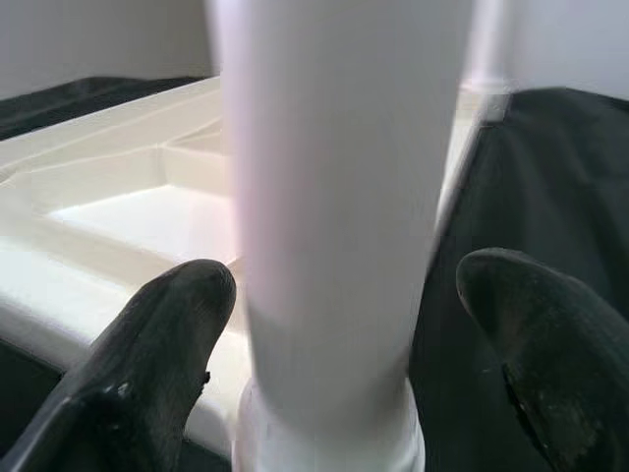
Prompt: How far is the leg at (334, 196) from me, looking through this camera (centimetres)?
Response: 6.4 centimetres

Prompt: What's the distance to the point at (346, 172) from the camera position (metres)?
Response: 0.063 metres

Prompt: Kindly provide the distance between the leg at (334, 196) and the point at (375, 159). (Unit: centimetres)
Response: 0.9 centimetres

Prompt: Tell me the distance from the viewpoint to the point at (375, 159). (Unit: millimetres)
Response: 62 millimetres

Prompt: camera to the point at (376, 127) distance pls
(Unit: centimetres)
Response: 6.0 centimetres

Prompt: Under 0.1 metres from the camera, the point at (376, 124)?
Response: Yes

